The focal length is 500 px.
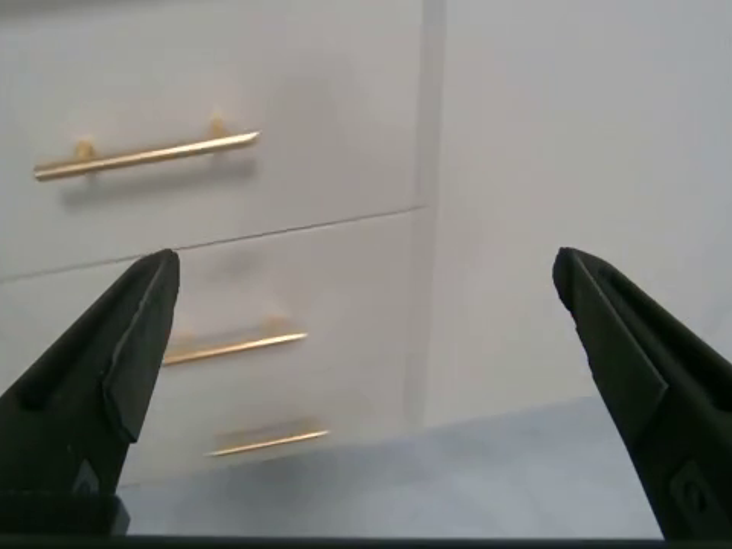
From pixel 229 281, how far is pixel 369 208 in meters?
0.149

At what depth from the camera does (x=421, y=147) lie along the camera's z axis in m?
0.407

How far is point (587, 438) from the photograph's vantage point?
2.800ft

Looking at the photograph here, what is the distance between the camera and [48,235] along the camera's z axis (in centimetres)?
38.1

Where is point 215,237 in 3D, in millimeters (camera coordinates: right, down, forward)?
(-130, -32, 423)

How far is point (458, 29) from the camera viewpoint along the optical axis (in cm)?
34.2

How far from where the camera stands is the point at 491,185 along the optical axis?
456 mm

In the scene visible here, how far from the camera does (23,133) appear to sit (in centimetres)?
32.0

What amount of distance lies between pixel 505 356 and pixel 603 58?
41.6 centimetres

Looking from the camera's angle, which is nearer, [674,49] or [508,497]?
[674,49]

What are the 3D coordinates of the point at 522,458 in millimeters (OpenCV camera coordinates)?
(257, 303, 840)

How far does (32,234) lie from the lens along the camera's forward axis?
37.7 centimetres

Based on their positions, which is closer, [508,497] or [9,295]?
[9,295]

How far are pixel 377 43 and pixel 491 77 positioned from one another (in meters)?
0.095

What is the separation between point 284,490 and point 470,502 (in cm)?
30.2

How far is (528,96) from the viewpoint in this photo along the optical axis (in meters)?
0.396

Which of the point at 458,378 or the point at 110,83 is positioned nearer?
the point at 110,83

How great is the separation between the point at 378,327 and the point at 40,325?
345mm

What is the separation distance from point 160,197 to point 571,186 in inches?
14.47

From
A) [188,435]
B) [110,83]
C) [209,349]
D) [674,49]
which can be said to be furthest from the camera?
[188,435]

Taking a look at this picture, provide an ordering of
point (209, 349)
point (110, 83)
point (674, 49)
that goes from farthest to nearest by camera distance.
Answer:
point (209, 349), point (674, 49), point (110, 83)

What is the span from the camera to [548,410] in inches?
34.78

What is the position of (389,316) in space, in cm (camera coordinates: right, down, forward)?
(2.6, 4.7, 56.5)
